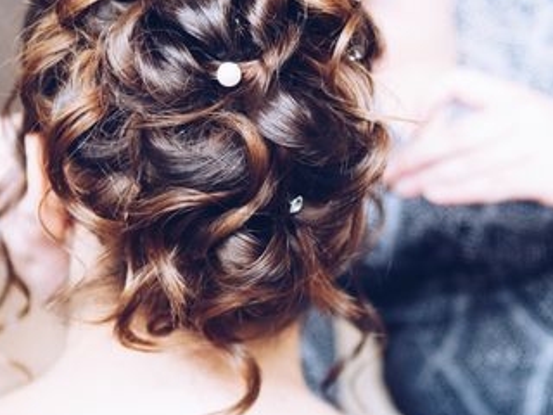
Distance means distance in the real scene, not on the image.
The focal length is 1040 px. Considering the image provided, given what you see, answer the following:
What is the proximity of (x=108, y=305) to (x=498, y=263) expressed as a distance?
49cm

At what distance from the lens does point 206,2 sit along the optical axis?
824 mm

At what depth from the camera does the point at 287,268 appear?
908 mm

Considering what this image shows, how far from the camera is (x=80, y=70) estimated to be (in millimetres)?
857

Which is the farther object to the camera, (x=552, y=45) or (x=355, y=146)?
(x=552, y=45)

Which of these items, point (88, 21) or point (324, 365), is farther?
point (324, 365)

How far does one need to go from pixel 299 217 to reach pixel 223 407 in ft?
0.59

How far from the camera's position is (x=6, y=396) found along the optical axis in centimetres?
99

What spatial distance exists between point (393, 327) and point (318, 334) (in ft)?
0.54

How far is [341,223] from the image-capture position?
37.5 inches

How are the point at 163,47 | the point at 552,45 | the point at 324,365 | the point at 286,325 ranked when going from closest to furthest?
the point at 163,47
the point at 286,325
the point at 552,45
the point at 324,365

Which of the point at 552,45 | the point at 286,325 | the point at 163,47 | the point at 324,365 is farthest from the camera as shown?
the point at 324,365

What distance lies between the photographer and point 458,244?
1226mm

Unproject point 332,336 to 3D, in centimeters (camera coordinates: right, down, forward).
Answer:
(8, 18, 143)

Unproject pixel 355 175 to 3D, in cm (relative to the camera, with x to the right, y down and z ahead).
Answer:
(7, -3, 92)

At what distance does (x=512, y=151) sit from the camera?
98cm

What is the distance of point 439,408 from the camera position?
4.02ft

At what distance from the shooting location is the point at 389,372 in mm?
1287

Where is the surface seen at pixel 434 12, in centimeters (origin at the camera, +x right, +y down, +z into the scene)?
(20, -24, 127)

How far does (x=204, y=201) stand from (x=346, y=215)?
0.17 meters

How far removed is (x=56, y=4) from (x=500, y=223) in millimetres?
590

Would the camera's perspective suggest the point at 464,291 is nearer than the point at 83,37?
No

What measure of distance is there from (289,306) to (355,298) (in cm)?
21
